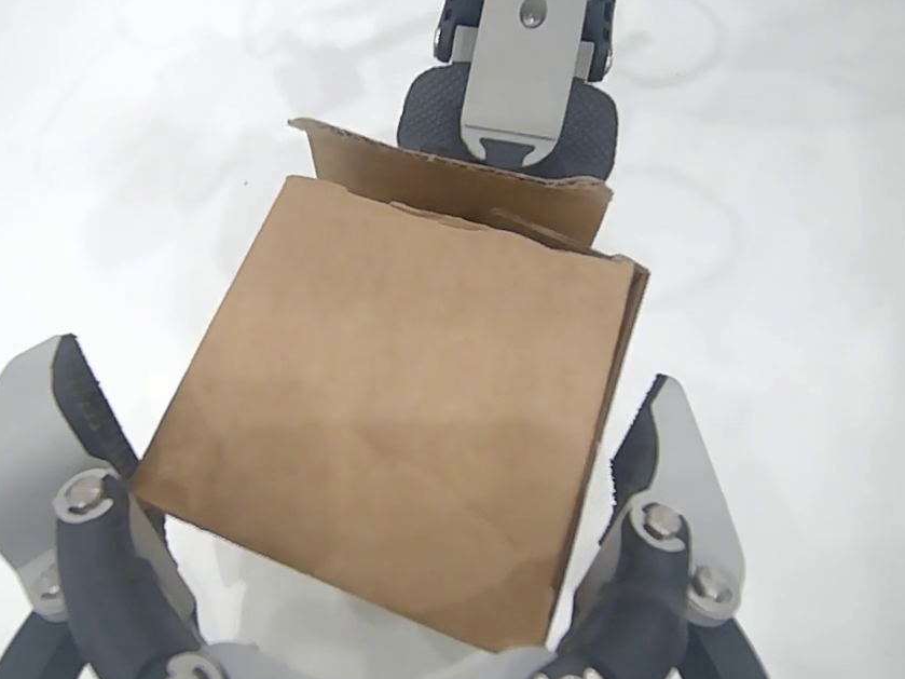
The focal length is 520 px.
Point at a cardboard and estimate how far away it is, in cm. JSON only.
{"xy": [388, 412], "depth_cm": 9.7}
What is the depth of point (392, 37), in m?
0.248
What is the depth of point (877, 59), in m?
0.229
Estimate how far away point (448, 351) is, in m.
0.102
